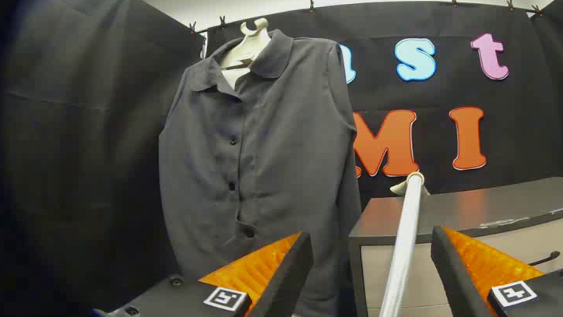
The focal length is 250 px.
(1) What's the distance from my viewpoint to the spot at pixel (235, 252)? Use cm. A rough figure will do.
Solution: 47 cm
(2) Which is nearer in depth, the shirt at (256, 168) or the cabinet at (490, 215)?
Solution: the cabinet
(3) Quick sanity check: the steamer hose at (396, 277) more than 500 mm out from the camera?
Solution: no
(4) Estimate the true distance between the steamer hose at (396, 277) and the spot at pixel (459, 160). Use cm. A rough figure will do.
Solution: 92 cm
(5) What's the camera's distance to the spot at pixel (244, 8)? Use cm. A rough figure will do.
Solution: 185 cm
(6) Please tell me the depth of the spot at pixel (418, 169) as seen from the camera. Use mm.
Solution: 980 mm
